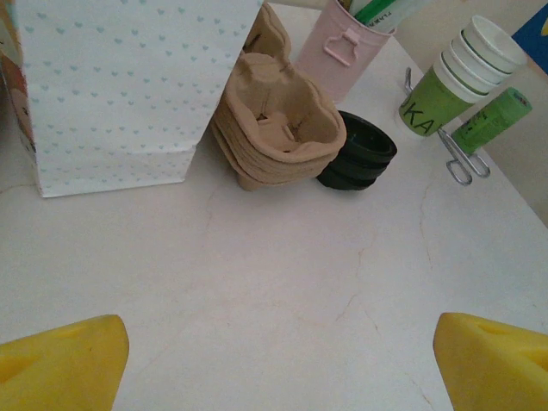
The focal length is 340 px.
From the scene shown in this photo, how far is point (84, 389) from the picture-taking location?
0.250ft

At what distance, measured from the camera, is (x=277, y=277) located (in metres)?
0.307

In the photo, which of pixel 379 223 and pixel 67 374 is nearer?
pixel 67 374

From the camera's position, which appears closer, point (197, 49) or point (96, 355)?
point (96, 355)

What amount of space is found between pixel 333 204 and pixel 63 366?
0.334 meters

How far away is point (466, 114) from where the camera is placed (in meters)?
0.664

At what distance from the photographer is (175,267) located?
0.896 ft

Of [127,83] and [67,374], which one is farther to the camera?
[127,83]

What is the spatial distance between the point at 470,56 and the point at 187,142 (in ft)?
1.205

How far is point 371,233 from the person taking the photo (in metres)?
0.385

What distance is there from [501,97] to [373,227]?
0.327 metres

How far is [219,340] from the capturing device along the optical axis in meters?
0.258

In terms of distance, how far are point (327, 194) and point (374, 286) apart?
0.368ft

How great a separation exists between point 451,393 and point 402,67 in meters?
0.673

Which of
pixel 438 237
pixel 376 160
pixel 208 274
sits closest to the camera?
pixel 208 274

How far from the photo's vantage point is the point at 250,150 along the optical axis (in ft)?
0.903

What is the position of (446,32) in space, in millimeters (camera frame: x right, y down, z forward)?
(355, -356, 689)

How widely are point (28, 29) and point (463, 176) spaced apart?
561 mm

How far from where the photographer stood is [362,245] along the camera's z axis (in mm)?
370

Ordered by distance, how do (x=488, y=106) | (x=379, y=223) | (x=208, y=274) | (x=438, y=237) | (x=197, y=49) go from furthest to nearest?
(x=488, y=106) > (x=438, y=237) > (x=379, y=223) > (x=208, y=274) > (x=197, y=49)

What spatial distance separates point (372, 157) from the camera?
34.6 centimetres

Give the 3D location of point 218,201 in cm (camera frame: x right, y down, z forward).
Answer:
(-5.3, -0.4, 32.2)

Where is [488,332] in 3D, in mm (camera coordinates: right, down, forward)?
(49, 29, 77)
